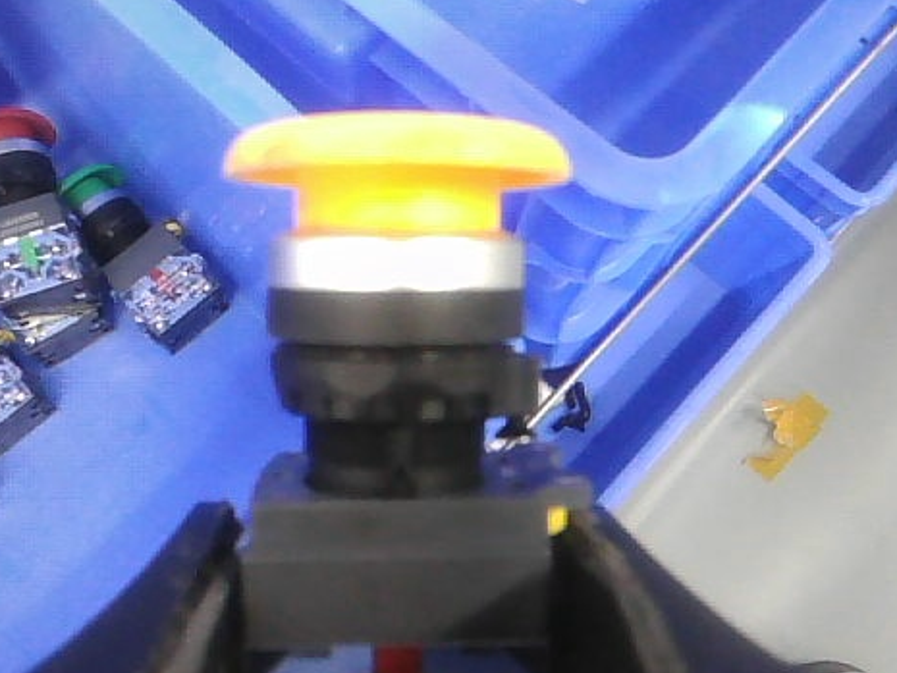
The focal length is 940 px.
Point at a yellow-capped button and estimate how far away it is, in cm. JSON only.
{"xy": [394, 172], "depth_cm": 9.4}
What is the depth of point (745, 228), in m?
0.934
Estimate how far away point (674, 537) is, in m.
1.183
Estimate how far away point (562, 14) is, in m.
0.468
